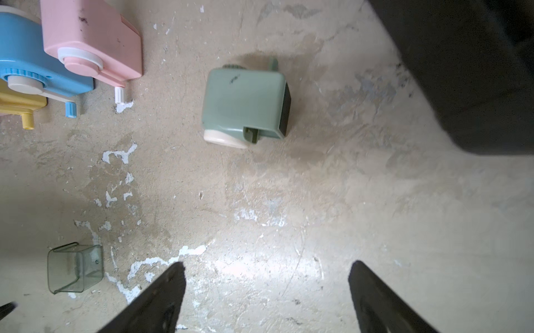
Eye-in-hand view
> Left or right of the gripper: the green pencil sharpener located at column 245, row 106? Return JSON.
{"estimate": "left"}
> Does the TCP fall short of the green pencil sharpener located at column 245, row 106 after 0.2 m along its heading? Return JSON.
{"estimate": false}
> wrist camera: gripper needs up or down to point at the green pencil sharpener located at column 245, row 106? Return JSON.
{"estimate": "up"}
